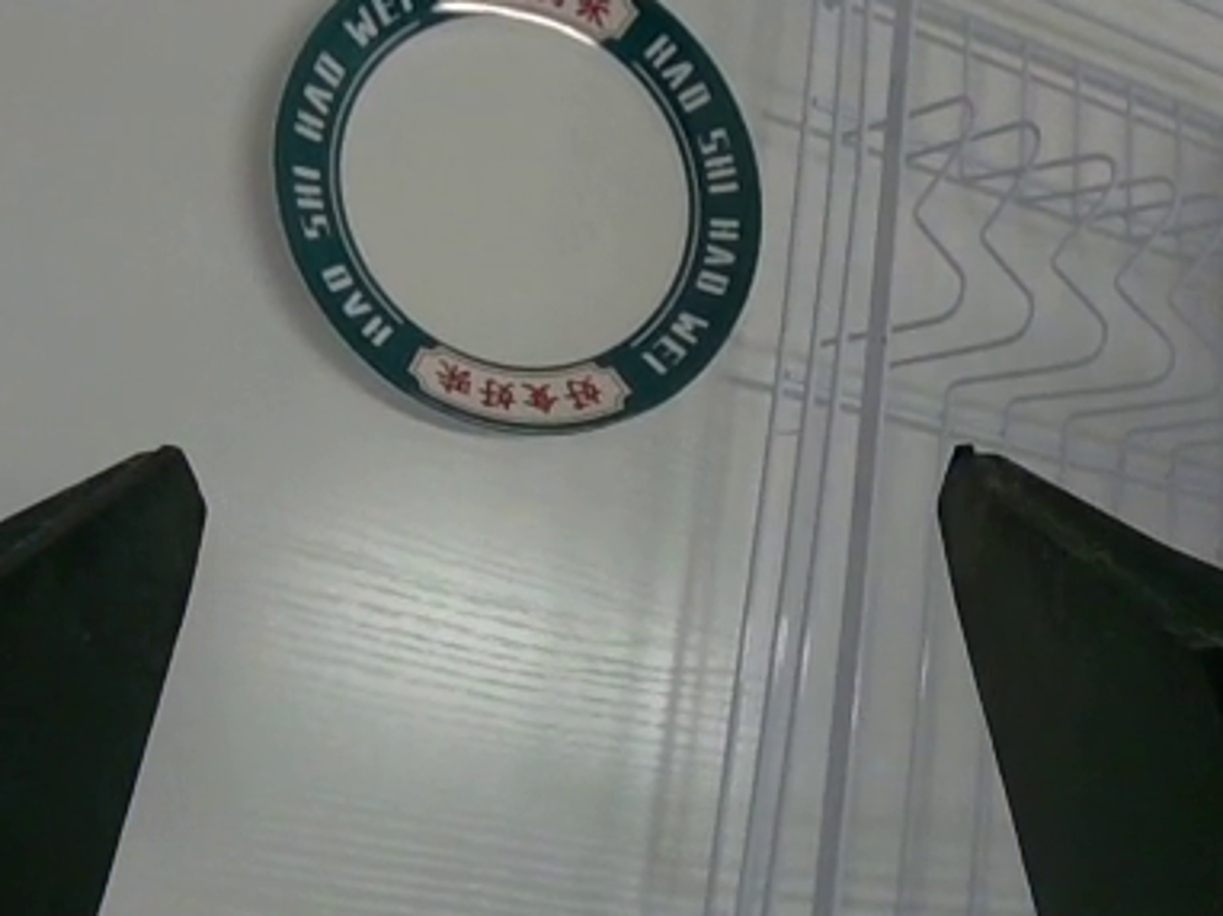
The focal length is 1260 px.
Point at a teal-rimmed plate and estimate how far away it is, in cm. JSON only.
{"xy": [517, 184], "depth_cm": 45.0}
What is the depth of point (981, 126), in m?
0.548
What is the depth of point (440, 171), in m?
0.439
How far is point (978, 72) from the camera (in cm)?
55.3
